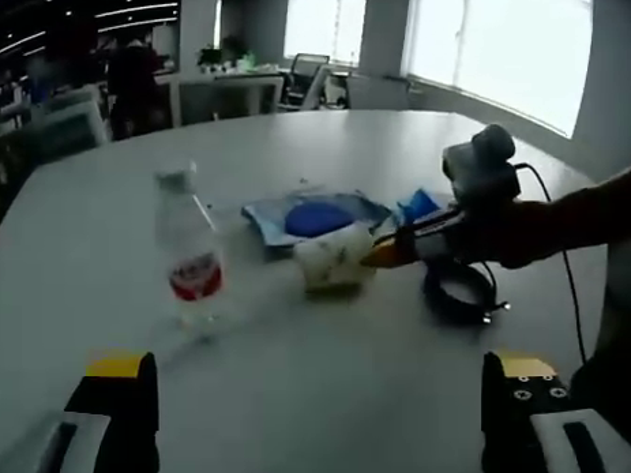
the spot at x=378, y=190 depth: 551 mm
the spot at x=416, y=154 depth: 739 mm
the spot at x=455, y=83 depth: 2074 mm
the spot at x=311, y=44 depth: 3355 mm
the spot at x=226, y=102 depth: 1101 mm
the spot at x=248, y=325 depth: 299 mm
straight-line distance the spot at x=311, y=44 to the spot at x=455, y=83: 2237 mm
